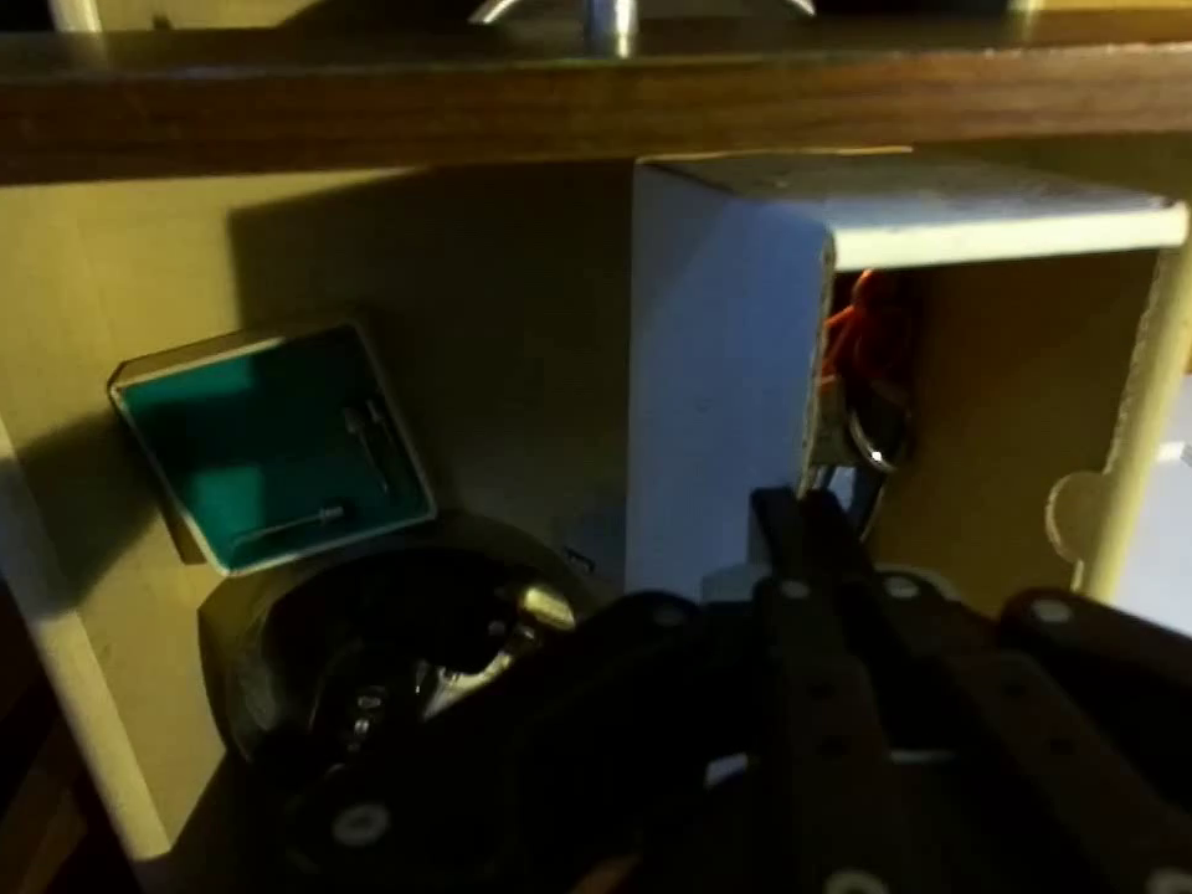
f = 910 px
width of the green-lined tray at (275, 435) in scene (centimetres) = 7.3
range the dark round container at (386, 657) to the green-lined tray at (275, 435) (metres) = 0.088
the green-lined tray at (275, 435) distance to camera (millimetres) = 278
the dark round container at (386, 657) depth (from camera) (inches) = 12.4
